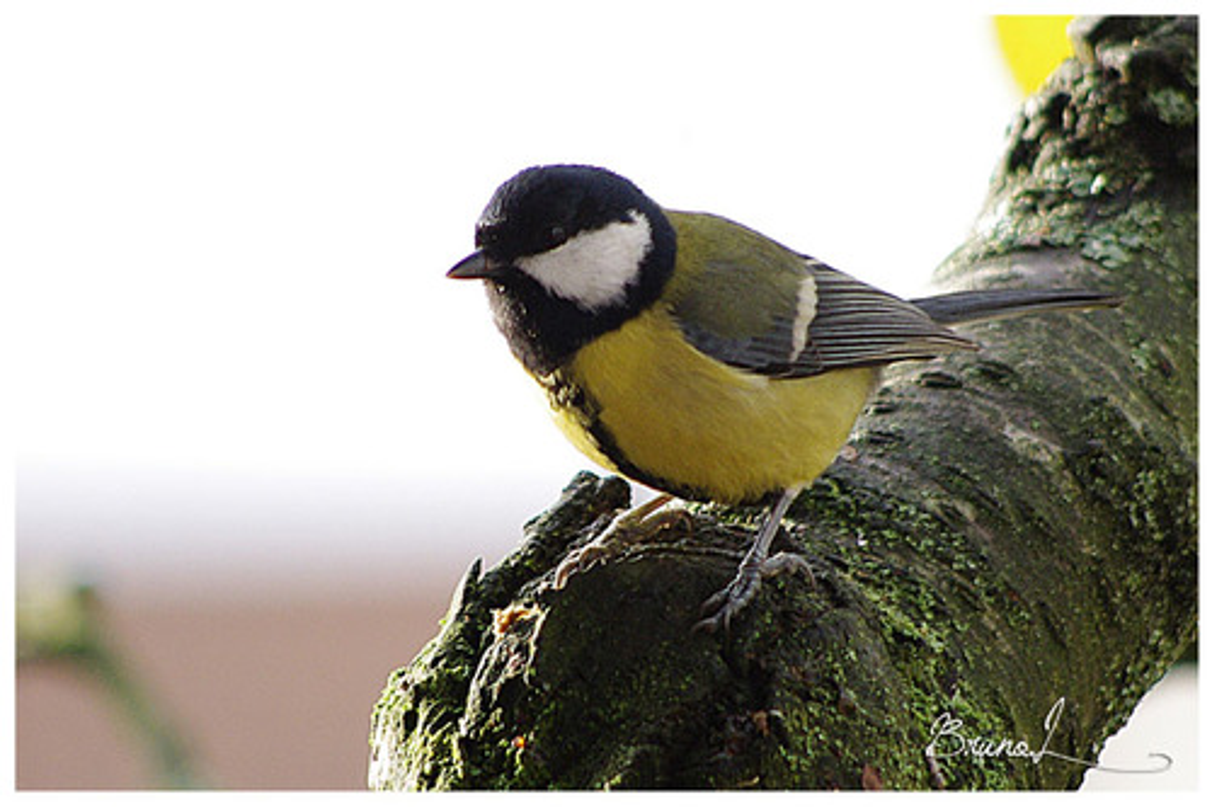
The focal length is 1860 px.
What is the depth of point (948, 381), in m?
0.38
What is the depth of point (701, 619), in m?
0.30
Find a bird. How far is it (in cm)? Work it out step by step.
Position in the image: (699, 350)
Opposite edges: (447, 272), (1111, 306)
Size in the image = √((1111 − 447)² + (306 − 272)²) = 665 px
Real size ≈ 12.5 cm
Distance from the camera = focal length × real size ÷ size in the image = 1860 × 12.5 ÷ 665 = 35.0 cm
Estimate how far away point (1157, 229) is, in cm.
43.7
